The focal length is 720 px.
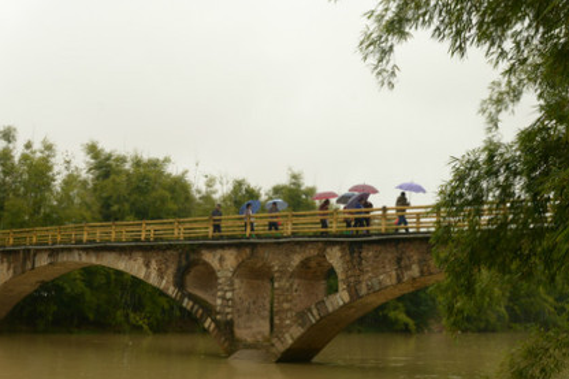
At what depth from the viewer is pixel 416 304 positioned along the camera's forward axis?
49952mm

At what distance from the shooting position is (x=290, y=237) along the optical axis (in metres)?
22.7

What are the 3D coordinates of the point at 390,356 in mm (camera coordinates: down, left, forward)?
(6674, -4219, 28822)

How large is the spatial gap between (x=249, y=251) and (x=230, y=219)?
1.28 m

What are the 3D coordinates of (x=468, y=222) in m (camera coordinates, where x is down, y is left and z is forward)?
(0.38, -2.09, 8.29)

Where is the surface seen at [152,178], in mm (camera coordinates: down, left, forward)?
(-659, 8007, 43103)

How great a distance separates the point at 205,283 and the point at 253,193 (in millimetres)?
24109

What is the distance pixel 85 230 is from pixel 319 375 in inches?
561

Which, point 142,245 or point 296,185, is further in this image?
point 296,185

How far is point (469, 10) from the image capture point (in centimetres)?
866

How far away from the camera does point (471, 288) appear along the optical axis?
8797 millimetres

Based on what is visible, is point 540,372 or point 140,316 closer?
point 540,372

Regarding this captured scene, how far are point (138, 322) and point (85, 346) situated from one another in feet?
29.5

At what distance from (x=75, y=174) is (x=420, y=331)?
2535 centimetres

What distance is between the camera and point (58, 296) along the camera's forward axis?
127 feet

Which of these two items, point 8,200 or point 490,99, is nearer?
point 490,99

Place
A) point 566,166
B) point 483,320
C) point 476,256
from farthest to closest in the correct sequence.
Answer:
1. point 483,320
2. point 476,256
3. point 566,166

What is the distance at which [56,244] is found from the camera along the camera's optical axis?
3086 cm

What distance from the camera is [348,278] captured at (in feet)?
69.6

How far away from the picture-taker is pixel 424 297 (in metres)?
49.9

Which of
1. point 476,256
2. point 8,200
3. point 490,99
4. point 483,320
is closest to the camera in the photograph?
point 476,256

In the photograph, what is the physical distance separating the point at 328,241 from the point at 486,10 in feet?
47.9

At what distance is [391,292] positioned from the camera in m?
21.0
